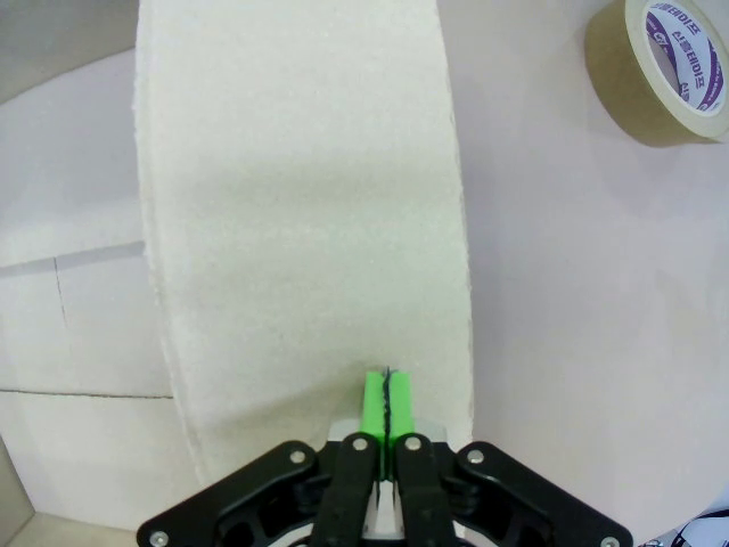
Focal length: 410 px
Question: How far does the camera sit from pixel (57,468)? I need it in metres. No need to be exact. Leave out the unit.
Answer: 0.23

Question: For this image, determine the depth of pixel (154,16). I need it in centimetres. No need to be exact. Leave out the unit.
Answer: 11

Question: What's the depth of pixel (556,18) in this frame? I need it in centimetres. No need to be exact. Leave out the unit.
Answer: 21

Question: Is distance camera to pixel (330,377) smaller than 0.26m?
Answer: yes

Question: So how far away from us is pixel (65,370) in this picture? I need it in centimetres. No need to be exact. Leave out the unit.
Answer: 22

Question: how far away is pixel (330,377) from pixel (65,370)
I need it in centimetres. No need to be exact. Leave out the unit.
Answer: 22

